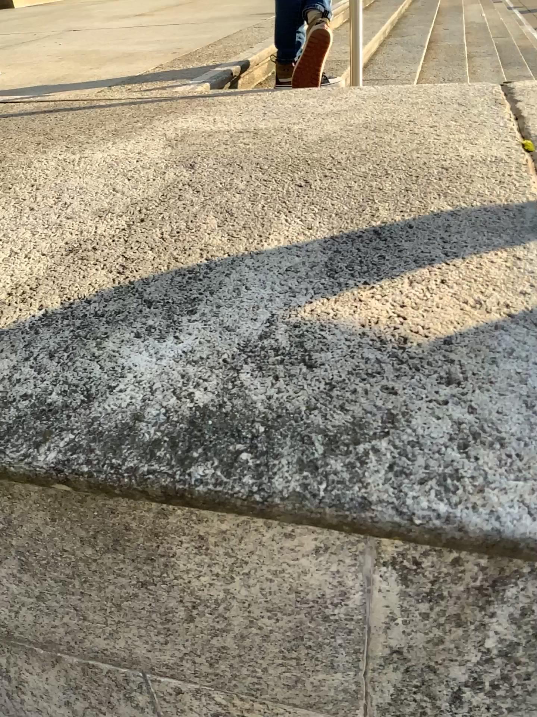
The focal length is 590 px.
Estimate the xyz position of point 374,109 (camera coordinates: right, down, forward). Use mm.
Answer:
(236, -528, 1298)

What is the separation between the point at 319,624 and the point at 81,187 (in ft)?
2.45

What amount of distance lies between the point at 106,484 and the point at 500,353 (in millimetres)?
352

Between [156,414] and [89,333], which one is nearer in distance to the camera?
[156,414]

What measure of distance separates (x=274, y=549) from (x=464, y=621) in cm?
22

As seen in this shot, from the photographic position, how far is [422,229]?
0.73 m

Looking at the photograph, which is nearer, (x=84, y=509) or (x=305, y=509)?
(x=305, y=509)

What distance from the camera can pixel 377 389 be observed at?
0.50 m

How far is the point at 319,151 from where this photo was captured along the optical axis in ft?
3.33

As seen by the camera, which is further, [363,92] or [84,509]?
[363,92]

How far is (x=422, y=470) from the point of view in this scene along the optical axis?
425 mm

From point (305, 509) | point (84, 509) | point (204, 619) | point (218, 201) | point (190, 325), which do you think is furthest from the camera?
point (218, 201)

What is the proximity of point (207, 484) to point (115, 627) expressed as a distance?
0.52 metres

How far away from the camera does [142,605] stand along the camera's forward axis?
2.56ft

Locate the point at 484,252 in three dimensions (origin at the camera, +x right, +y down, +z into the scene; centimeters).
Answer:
(25, -11, 68)

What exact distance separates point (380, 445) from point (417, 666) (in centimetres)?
40

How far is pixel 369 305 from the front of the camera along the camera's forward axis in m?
0.60

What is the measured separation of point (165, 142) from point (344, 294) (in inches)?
27.5

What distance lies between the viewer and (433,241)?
2.32 feet

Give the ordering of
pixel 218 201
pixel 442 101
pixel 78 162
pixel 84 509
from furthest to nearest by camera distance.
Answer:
pixel 442 101
pixel 78 162
pixel 218 201
pixel 84 509

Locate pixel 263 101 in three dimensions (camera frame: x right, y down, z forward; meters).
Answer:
(-0.01, -0.63, 1.50)

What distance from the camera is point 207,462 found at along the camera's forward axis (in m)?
0.45

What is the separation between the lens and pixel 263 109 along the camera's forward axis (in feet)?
4.61
